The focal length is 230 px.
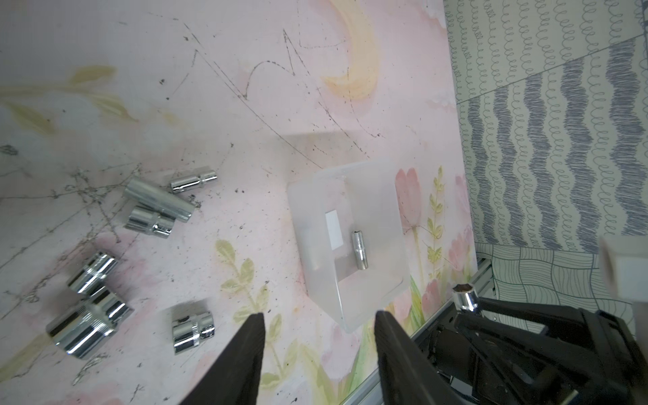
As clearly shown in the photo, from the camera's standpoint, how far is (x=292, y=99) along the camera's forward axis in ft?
0.89

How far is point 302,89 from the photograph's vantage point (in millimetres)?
282

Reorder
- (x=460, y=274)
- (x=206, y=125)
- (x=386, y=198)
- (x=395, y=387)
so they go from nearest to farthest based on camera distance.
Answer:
(x=395, y=387), (x=206, y=125), (x=386, y=198), (x=460, y=274)

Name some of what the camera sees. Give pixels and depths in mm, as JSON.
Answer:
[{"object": "loose sockets", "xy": [193, 330], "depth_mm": 181}]

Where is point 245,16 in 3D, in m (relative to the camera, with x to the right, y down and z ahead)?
(-0.079, -0.182, 0.243)

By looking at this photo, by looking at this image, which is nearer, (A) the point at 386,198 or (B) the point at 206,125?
(B) the point at 206,125

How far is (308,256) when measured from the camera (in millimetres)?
246

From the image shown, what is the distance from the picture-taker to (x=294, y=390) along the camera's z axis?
0.25 meters

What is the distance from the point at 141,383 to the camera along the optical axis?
0.18m

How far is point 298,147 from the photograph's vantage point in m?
0.27

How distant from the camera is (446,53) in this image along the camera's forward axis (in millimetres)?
519

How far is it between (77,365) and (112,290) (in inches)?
1.90

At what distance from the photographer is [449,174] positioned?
49.5cm

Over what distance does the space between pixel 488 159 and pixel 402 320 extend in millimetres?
447

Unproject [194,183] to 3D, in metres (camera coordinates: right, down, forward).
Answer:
(-0.110, -0.011, 0.200)

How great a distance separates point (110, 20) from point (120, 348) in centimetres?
23.9

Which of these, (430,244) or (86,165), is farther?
(430,244)

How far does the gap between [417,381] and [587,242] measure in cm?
65.6
